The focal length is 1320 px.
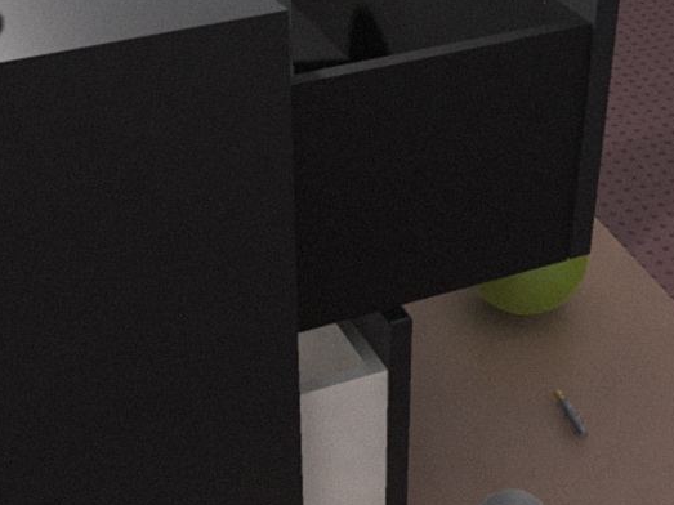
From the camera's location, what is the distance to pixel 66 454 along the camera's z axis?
22.94 inches

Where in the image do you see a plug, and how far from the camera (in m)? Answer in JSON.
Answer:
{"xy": [571, 415], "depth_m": 0.810}

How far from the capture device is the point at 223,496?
2.086 feet

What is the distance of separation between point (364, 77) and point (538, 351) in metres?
0.371

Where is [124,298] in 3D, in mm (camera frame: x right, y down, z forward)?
(-89, 19, 552)

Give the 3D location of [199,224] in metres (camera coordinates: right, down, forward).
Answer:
(-0.057, -0.012, 0.548)

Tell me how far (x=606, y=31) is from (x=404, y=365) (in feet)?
0.616

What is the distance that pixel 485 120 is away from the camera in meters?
0.594

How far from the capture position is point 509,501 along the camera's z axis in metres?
0.702

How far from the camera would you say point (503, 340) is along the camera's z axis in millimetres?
887

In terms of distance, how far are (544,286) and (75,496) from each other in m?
0.381

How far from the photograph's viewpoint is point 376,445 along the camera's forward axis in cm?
67.5

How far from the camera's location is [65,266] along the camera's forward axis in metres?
0.532

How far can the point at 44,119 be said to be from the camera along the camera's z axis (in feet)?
1.623
